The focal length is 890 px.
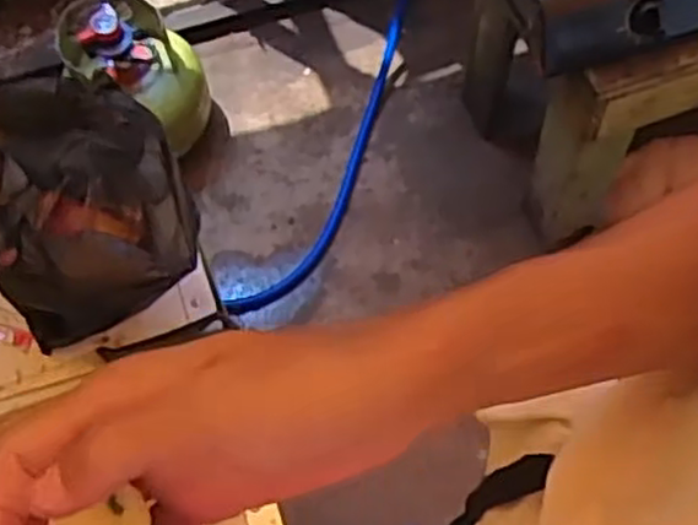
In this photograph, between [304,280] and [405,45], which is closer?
[304,280]

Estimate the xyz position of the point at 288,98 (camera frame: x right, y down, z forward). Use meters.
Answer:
(-0.118, -0.322, 1.748)

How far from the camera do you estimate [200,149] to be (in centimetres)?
168.1

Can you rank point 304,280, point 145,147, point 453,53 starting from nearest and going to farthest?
point 145,147 → point 304,280 → point 453,53

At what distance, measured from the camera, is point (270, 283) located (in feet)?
5.143

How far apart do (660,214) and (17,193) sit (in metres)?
0.551

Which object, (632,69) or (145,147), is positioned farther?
(632,69)

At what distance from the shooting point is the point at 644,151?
1.532 metres

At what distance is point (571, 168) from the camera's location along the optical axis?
1386mm

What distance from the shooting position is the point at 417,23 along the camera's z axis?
1760 millimetres

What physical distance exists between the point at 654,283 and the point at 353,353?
0.143 m

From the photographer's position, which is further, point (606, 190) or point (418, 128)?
point (418, 128)

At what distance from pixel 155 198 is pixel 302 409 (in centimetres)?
49.8

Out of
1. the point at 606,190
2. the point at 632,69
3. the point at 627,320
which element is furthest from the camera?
the point at 606,190

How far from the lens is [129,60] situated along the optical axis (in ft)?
4.972

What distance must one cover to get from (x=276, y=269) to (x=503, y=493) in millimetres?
1128

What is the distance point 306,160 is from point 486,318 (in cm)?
140.1

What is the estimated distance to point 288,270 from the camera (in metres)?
1.562

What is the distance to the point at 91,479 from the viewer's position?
26.4cm

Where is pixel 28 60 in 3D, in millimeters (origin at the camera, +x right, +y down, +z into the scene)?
(-624, -393, 1736)

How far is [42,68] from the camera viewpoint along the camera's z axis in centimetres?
174.3

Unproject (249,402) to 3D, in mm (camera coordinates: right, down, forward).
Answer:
(-29, 42, 264)

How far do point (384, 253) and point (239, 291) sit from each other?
266 millimetres
